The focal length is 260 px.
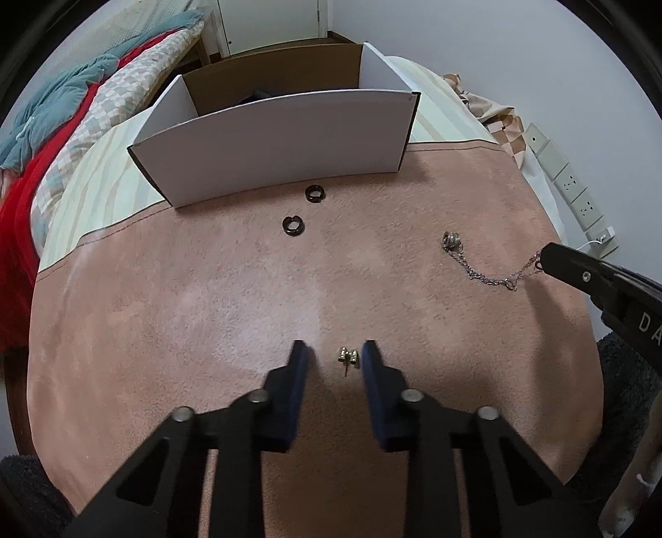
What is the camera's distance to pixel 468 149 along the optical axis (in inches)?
7.47

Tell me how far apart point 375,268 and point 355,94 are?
0.327ft

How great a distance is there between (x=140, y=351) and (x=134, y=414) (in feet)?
0.139

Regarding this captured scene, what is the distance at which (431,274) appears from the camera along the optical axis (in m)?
0.143

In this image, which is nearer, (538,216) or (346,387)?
(346,387)

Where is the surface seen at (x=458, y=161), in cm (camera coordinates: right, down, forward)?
(10.7, -10.3, 18.2)

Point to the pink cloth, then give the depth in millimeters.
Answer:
(232, 315), 134 millimeters

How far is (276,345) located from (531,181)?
78.5 cm

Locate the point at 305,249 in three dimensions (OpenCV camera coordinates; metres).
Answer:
(-0.017, -0.018, 0.149)

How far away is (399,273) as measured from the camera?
0.143 m

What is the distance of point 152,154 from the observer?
0.111 metres

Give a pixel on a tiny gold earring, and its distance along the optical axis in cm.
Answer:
[348, 357], 12.6 cm

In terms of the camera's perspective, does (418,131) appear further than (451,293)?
Yes

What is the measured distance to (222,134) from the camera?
116mm

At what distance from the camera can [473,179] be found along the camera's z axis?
174 mm

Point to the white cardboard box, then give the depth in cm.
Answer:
[273,141], 13.1 cm

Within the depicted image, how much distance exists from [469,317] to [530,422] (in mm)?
87

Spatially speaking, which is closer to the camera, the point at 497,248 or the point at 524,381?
the point at 524,381

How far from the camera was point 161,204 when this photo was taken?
0.165m

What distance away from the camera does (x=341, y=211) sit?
0.159 m
